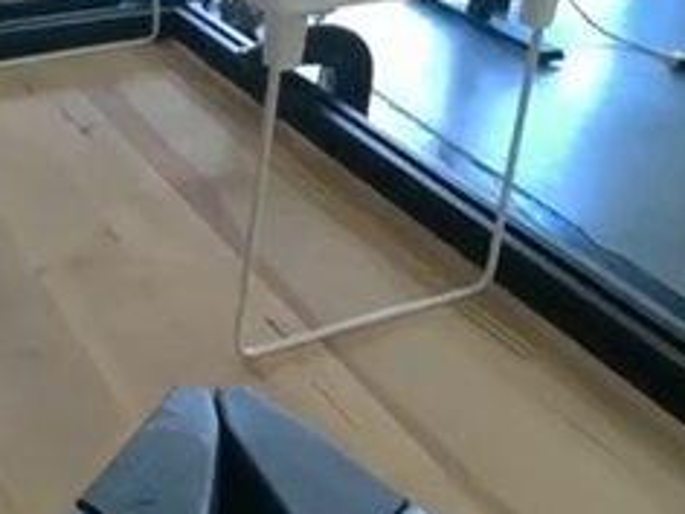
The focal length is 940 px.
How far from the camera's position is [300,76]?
565mm

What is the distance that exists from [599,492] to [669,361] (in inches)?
2.58

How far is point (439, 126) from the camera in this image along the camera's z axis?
2680 mm

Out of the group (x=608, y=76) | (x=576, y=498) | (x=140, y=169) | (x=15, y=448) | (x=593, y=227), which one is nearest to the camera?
(x=15, y=448)

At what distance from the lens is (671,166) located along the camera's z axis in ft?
8.601

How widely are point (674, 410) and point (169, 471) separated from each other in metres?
0.330

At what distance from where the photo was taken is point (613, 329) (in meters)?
0.396

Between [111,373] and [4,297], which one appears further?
[4,297]

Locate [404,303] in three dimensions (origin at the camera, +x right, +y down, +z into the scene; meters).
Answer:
(0.025, 0.020, 0.418)

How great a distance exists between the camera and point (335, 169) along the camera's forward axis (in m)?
0.515

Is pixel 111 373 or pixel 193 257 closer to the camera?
pixel 111 373

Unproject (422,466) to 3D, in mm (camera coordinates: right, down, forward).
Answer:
(26, 72, 335)

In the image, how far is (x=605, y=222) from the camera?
2.322 m

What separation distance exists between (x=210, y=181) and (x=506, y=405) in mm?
196

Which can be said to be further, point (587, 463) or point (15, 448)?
point (587, 463)

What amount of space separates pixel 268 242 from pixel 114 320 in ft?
0.309

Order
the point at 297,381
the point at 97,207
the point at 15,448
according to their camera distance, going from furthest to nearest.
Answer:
the point at 97,207, the point at 297,381, the point at 15,448

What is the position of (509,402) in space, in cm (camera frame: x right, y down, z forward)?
(6.0, 5.4, 37.1)

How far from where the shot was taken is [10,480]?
0.971 feet

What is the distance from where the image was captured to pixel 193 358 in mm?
363

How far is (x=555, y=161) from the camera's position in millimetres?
2581

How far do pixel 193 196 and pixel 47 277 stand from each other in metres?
0.101

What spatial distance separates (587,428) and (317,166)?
0.212 metres
